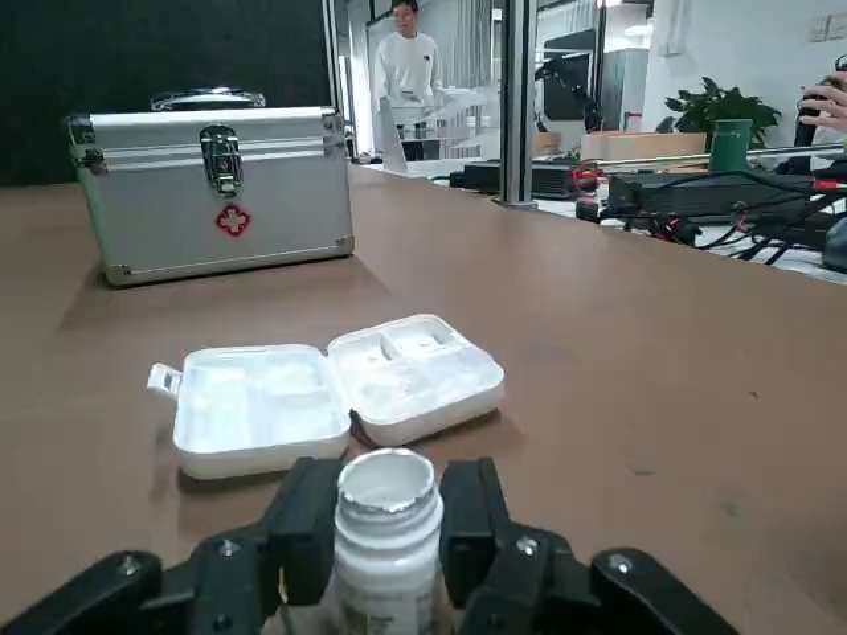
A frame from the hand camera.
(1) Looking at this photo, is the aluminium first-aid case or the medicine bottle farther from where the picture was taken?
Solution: aluminium first-aid case
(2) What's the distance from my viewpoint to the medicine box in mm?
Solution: 266
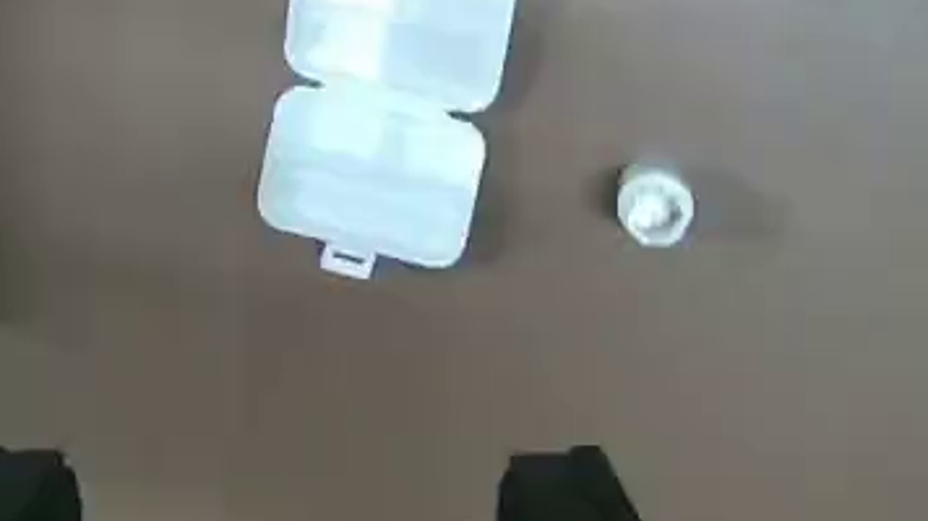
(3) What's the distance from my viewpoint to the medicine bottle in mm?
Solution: 454
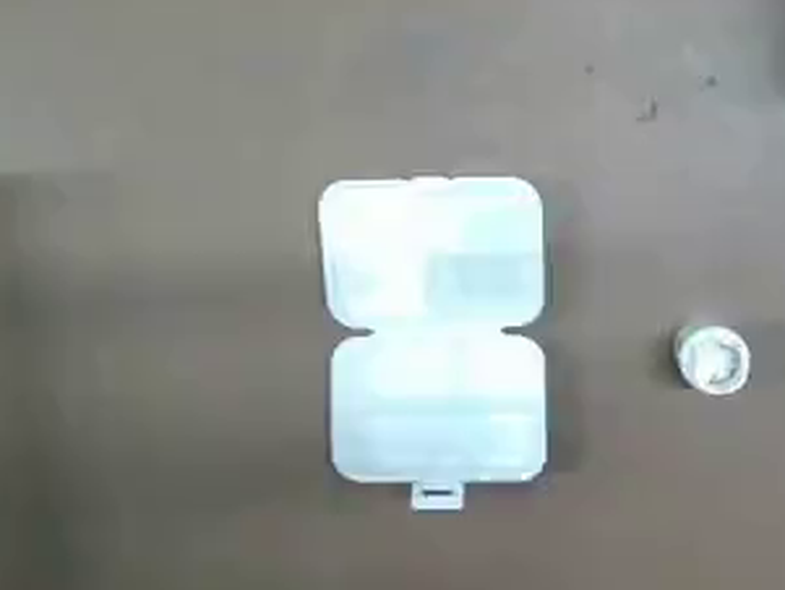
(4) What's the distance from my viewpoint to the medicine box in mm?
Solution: 515
